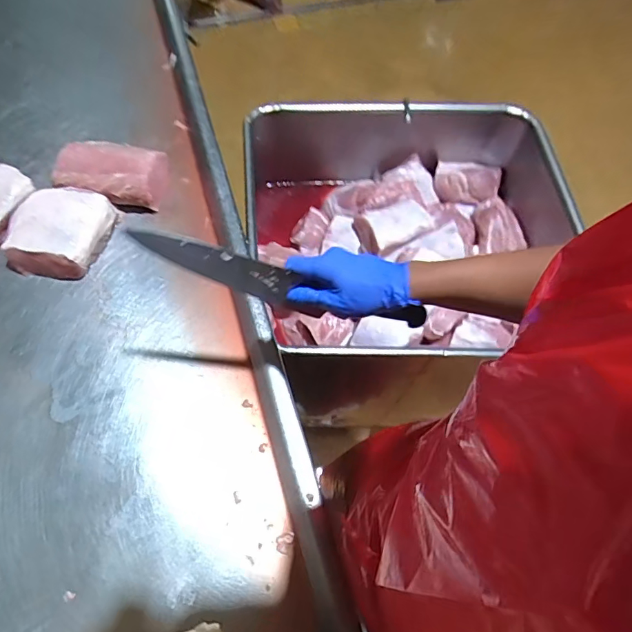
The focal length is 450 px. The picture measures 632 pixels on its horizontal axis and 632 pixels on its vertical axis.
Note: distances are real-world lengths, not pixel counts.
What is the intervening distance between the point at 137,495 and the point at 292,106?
3.140ft

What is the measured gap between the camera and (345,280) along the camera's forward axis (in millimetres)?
504

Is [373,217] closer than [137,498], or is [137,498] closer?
[137,498]

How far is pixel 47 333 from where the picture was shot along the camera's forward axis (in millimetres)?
660

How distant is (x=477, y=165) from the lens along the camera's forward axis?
1.348m

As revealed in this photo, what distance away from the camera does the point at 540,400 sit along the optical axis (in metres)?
0.222

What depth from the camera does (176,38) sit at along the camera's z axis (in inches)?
36.99

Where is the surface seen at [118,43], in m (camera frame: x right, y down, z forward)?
(-0.444, -0.596, 1.018)

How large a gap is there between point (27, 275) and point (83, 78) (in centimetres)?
56.2

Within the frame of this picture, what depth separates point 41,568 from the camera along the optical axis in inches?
20.03

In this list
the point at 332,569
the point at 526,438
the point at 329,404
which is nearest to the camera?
the point at 526,438

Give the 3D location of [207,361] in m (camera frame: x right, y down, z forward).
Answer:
(-0.170, 0.072, 0.670)

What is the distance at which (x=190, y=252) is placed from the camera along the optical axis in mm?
490

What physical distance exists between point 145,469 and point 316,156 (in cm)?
96.6

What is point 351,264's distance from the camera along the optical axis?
518 millimetres

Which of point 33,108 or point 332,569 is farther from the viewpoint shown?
point 33,108

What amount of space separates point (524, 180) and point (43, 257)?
115.7 cm

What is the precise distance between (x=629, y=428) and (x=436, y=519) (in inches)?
4.95

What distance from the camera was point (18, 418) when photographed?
0.587 meters

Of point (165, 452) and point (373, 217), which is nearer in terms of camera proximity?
point (165, 452)

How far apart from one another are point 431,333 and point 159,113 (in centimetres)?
73.5

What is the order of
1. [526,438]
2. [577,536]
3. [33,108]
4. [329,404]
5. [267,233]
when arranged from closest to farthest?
[577,536] → [526,438] → [33,108] → [329,404] → [267,233]

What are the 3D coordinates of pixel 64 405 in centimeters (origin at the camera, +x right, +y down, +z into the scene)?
(-37.1, 13.1, 60.5)
